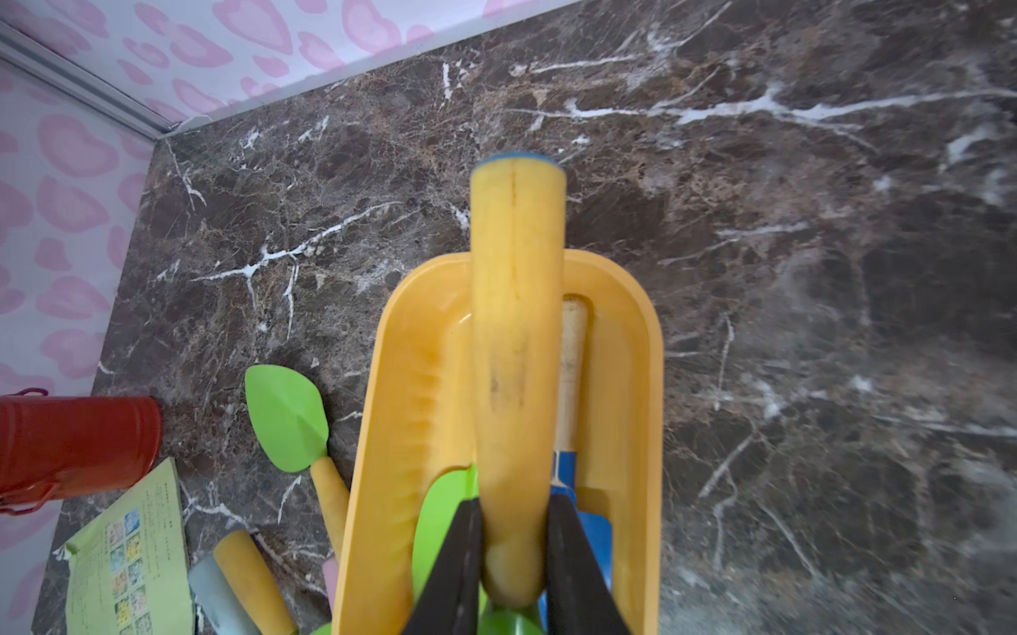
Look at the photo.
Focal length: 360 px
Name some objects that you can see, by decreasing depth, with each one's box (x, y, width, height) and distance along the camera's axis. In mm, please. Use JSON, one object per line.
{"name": "green paper card", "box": [64, 458, 130, 177], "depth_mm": 356}
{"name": "green toy shovel", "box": [245, 365, 105, 193], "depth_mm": 310}
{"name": "yellow plastic tray", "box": [333, 250, 330, 385], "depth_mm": 245}
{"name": "green toy shovel", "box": [412, 465, 75, 149], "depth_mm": 244}
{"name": "blue toy shovel", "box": [539, 298, 74, 332], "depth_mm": 200}

